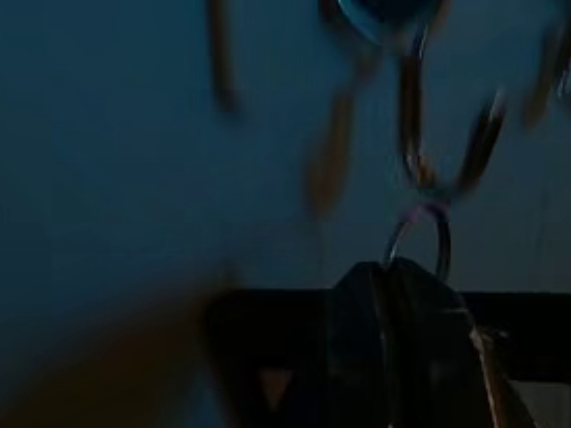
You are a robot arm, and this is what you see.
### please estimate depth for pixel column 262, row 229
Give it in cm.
13.4

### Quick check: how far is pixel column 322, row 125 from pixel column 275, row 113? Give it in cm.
1.0

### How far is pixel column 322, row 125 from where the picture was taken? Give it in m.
0.129

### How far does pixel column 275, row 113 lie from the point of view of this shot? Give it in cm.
12.3

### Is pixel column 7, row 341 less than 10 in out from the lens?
Yep

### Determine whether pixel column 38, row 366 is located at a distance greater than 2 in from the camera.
Yep

